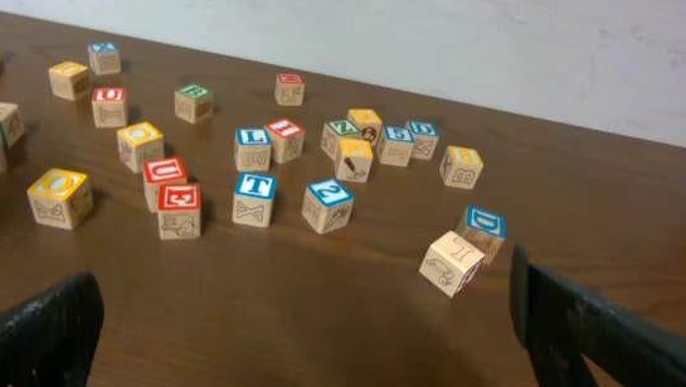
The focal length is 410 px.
Relative to the pale block @ (253, 196), is the yellow block @ (56, 185) on the left or the right in the image? left
Is the pale block @ (253, 196) too wide to fit in a gripper that opens to 0.053m? nope
